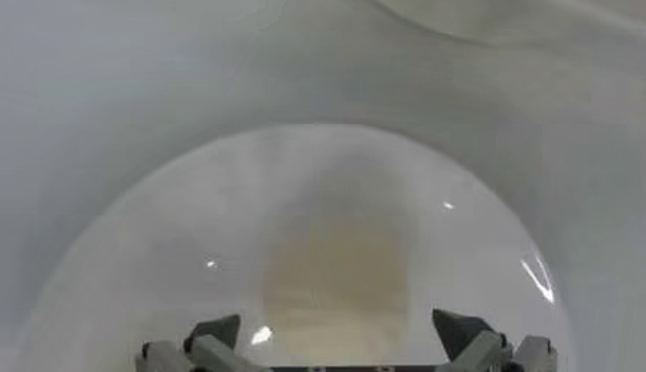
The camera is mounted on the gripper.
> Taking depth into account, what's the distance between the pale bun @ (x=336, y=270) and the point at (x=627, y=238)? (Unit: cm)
approx. 21.5 cm
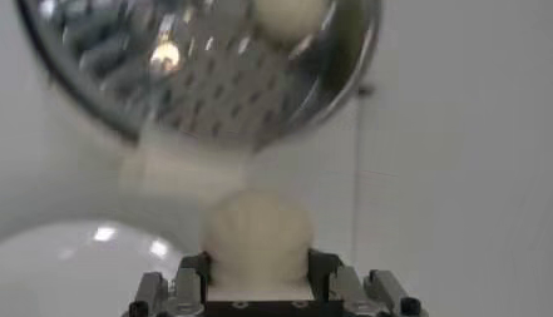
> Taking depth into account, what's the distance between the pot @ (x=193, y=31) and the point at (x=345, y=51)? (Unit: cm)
approx. 13.5 cm
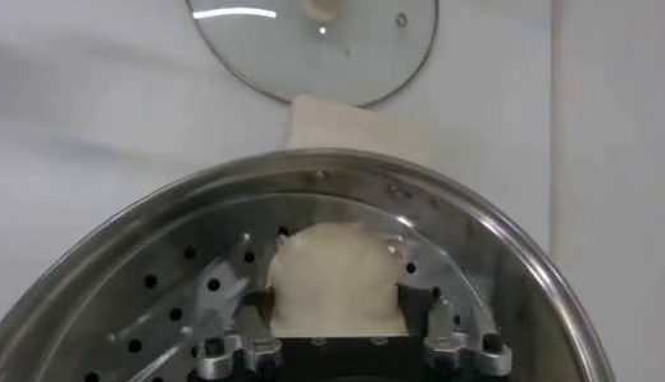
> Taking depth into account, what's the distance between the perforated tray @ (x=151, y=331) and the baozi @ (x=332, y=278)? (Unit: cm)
approx. 10.3 cm
